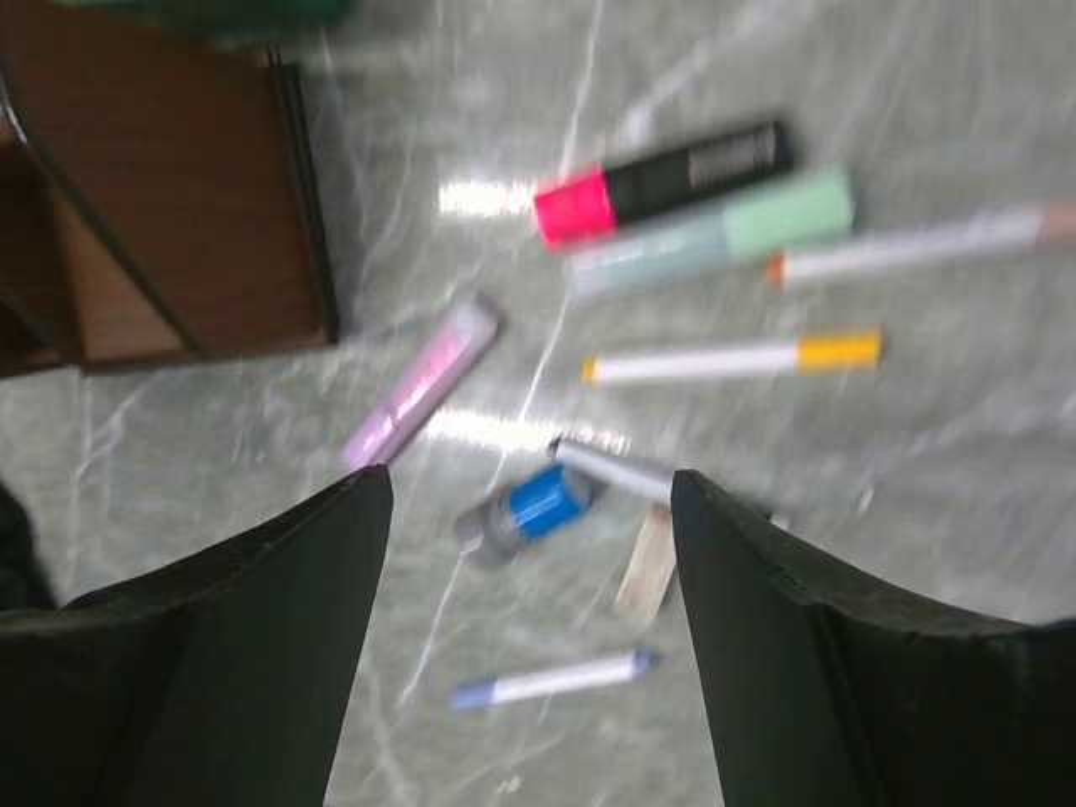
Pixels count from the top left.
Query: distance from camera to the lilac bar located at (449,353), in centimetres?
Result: 31.9 centimetres
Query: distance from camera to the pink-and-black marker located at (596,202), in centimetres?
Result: 27.4 centimetres
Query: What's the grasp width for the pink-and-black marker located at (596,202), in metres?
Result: 0.023 metres
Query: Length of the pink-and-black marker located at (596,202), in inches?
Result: 4.1 inches
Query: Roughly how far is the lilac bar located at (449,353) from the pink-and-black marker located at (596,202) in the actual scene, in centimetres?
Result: 10.1 centimetres
